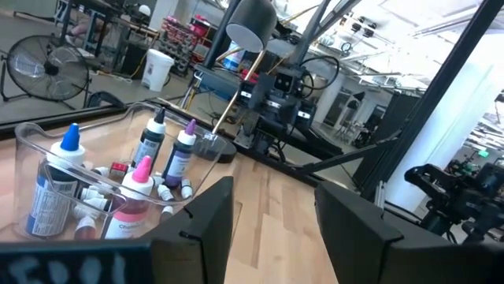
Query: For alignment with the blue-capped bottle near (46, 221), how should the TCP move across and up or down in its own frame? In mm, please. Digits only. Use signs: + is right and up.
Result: (-199, -88)
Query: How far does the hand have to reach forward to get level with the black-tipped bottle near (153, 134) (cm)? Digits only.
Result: 25.3
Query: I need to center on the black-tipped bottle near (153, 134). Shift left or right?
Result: left
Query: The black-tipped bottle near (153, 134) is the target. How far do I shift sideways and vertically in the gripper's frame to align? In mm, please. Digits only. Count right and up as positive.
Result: (-157, -57)
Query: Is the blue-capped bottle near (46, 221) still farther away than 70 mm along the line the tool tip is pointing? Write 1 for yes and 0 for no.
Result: 1
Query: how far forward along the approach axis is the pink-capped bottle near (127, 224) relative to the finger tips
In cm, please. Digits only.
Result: 11.3
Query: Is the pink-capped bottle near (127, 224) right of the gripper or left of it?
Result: left
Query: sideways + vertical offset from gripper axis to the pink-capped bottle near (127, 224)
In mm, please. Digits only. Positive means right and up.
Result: (-137, -105)
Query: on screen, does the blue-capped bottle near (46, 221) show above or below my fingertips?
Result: below
